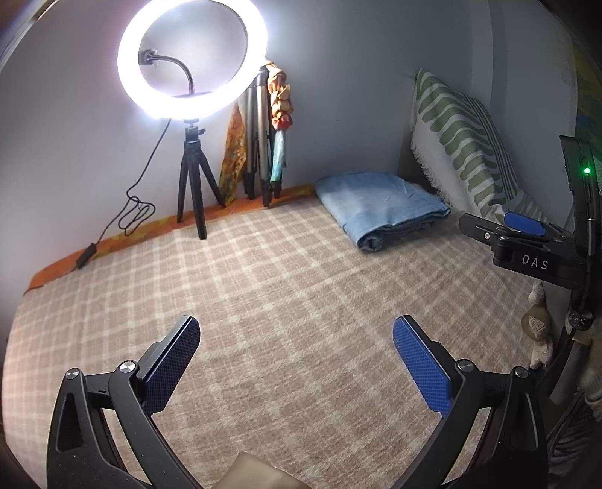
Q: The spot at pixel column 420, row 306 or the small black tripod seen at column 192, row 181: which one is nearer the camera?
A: The spot at pixel column 420, row 306.
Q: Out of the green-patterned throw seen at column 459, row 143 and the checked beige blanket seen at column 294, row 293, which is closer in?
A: The checked beige blanket.
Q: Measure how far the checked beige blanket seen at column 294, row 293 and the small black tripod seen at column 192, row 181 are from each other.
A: Approximately 25.5 cm.
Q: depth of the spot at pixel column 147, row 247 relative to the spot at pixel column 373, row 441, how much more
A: Approximately 21.6 cm.
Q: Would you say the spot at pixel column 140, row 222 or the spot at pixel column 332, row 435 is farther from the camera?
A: The spot at pixel column 140, row 222.
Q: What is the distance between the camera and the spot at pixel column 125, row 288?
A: Approximately 28.0 cm.
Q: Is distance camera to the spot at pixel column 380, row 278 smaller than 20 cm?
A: No.
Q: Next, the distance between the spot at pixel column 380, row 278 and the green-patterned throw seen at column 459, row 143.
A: Approximately 52.7 cm.
